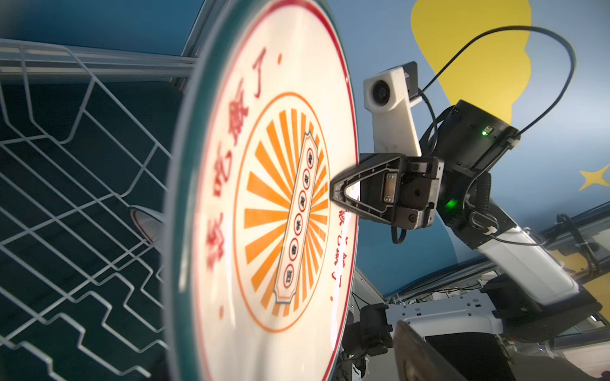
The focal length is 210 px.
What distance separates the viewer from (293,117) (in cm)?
11.4

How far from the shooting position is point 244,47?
0.187 feet

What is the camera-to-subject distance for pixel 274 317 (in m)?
0.114

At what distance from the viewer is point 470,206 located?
27.6 centimetres

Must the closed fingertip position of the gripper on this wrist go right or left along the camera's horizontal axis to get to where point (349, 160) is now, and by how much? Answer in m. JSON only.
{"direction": "right", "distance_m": 0.047}

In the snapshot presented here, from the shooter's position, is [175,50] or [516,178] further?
[516,178]

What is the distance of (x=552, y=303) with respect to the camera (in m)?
0.346

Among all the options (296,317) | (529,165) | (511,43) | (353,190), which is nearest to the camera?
(296,317)

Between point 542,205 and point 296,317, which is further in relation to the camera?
point 542,205

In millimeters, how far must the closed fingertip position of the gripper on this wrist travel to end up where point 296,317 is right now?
49

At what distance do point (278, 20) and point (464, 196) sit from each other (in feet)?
0.974

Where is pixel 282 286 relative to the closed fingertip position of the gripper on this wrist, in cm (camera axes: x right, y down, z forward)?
(-1.1, -0.6, 2.6)

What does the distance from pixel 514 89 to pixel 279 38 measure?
0.674 metres

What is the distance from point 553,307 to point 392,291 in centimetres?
54.0

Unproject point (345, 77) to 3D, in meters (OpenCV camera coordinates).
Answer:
(0.036, -0.095, 0.173)

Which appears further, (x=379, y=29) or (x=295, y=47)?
(x=379, y=29)

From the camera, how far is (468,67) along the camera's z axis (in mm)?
488

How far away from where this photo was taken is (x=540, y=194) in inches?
22.41

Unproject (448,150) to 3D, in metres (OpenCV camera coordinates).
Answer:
(0.180, -0.061, 0.261)

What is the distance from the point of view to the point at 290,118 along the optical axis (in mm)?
110

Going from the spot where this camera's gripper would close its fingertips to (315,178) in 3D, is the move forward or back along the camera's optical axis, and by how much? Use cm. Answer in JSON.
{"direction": "forward", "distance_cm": 6.1}

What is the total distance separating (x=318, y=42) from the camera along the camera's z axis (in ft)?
0.385

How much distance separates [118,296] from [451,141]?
18.00 inches

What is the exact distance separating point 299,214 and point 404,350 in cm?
8.4

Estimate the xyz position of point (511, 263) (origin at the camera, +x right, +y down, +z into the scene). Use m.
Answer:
(0.310, 0.082, 0.314)

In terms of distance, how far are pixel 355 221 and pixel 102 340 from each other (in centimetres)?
31.9

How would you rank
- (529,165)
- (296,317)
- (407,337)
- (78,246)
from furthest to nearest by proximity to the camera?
(529,165) > (78,246) > (296,317) > (407,337)
